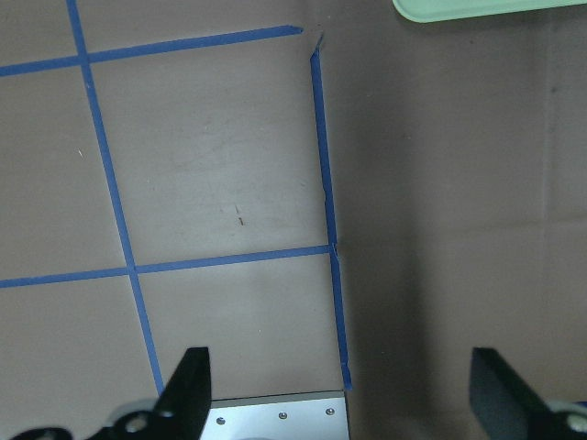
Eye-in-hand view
- range to the spot at pixel (357, 379) (millimetres): 547
- the spot at pixel (106, 161) distance to camera (millimetres): 475
- distance camera to the spot at pixel (481, 326) (millimetres): 523
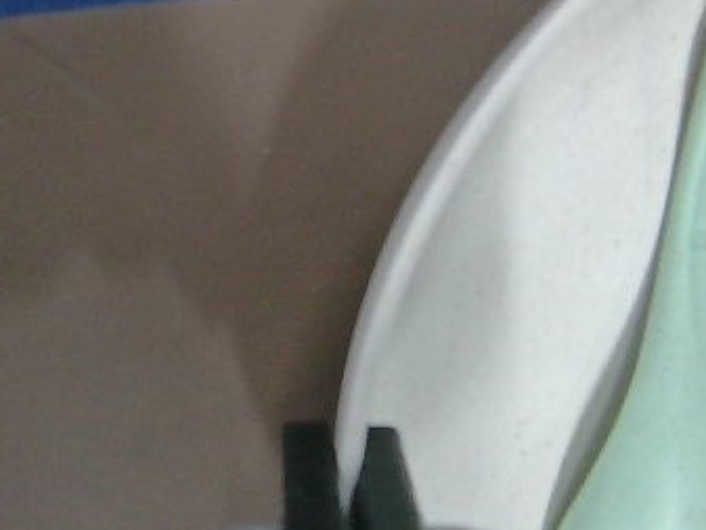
- range to the spot at pixel (221, 231) (millimetres): 191
- the spot at pixel (497, 105) distance to camera (millimetres): 182
- distance camera to the spot at pixel (382, 329) (millimetres): 183
